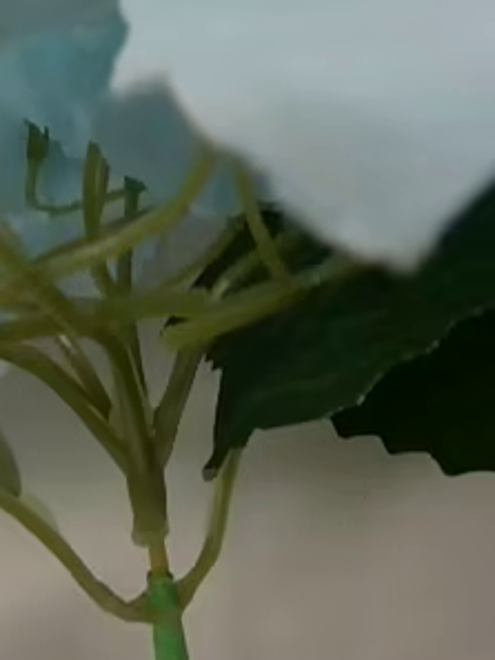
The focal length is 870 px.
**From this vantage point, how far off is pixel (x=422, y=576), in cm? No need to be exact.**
About 16 centimeters from the camera.

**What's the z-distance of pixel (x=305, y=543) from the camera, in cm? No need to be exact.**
The camera is 16 centimeters from pixel (x=305, y=543).

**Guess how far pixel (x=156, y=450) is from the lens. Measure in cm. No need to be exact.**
The camera is 15 centimeters from pixel (x=156, y=450).

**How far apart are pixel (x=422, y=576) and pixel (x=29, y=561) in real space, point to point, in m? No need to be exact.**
Around 0.07 meters.

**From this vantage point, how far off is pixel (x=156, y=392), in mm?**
That's 154 millimeters.

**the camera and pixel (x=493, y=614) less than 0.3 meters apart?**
Yes.

